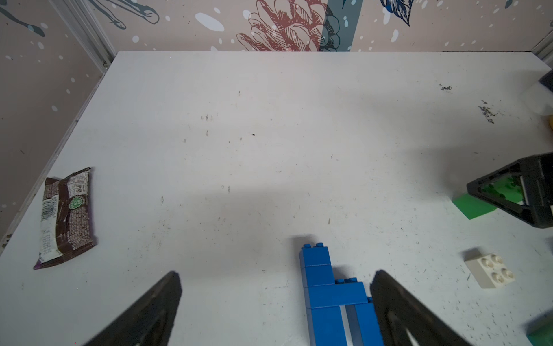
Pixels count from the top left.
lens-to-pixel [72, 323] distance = 22cm
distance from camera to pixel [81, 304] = 23cm
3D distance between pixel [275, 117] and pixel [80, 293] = 36cm
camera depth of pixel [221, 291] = 24cm
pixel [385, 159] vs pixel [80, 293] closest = pixel [80, 293]
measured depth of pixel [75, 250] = 25cm
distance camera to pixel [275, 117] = 38cm
